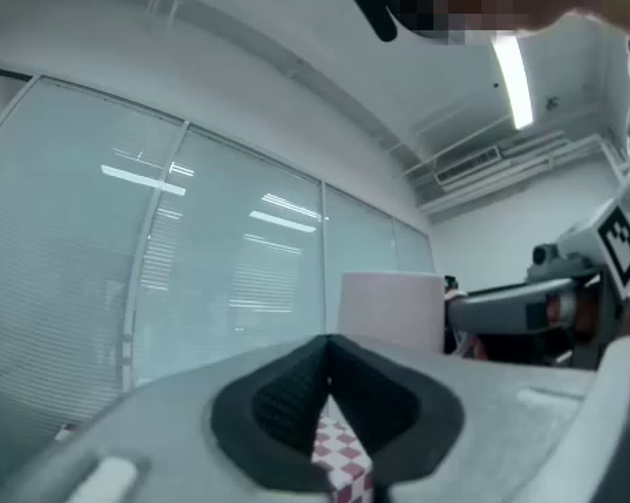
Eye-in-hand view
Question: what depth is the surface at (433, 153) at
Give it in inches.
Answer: 115.3 inches.

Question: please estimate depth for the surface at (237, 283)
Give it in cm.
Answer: 118.3 centimetres.

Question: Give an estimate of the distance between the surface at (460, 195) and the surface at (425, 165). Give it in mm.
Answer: 801 millimetres.

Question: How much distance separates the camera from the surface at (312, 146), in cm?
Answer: 192.2 centimetres.

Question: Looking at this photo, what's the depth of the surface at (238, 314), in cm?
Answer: 114.6 centimetres.

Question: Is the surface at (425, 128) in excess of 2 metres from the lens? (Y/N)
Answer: Y.

